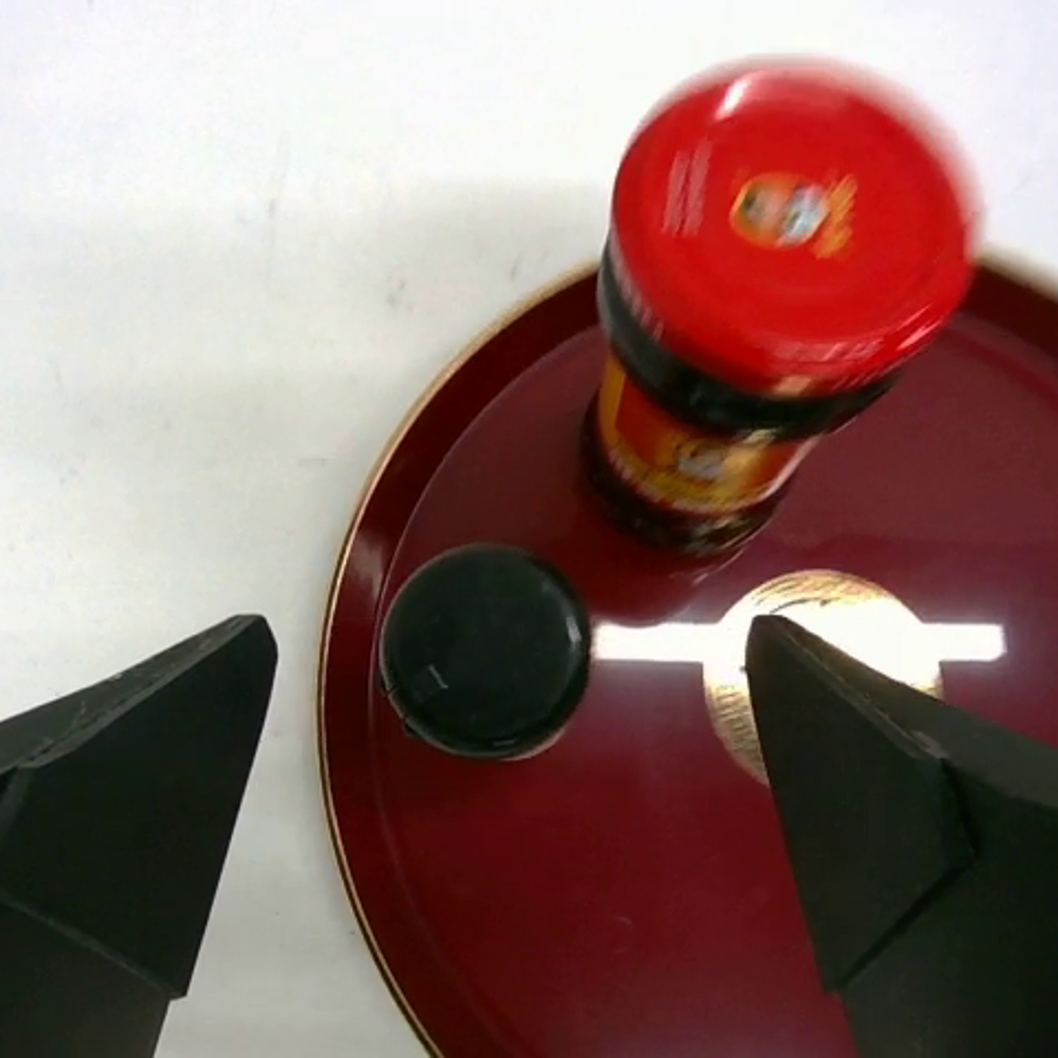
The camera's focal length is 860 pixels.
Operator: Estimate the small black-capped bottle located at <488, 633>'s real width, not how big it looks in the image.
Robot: 40 mm
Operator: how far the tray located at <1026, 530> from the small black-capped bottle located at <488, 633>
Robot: 206 mm
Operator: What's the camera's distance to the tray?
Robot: 279 mm
